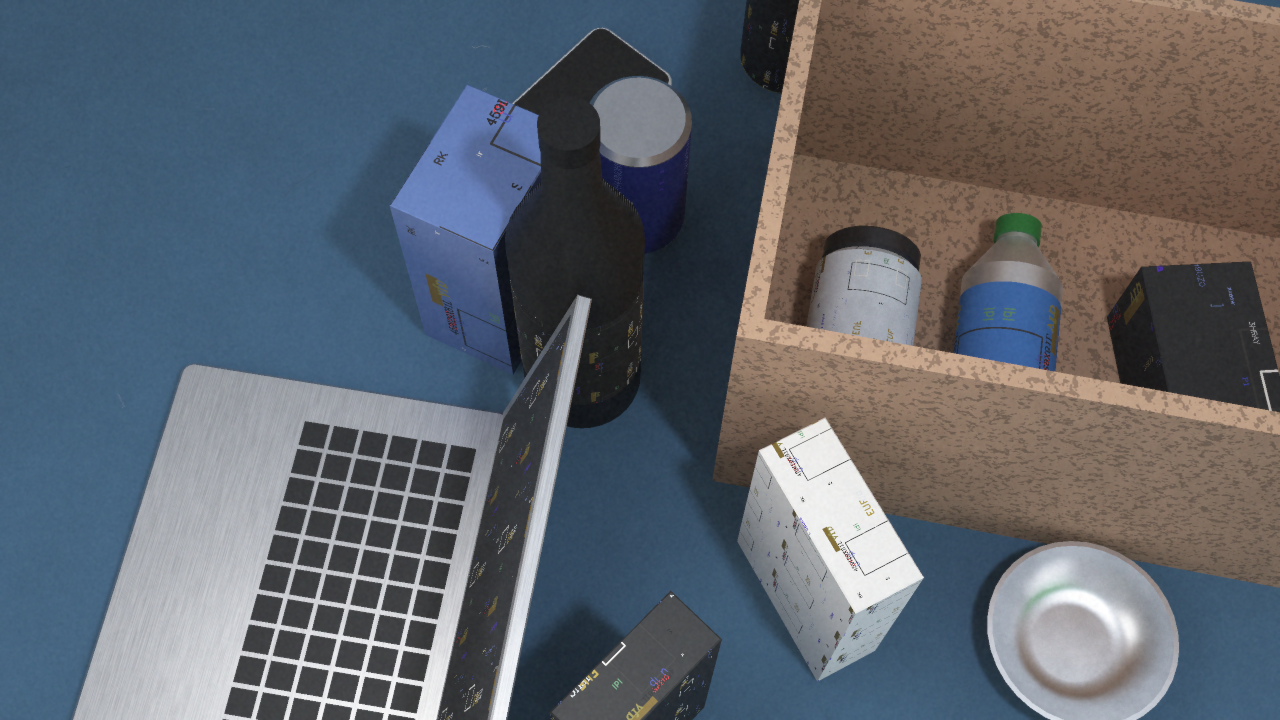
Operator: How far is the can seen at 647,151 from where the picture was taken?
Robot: About 924 mm from the camera.
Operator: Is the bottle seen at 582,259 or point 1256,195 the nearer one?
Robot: Should be the bottle seen at 582,259.
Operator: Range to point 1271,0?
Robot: The depth is 1125 mm.
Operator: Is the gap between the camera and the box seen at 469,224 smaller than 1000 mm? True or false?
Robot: True.
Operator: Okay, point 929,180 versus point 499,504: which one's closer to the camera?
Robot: Point 499,504 is nearer.
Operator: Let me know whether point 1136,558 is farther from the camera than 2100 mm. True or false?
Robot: False.
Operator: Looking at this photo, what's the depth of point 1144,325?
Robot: The camera is 947 mm from point 1144,325.
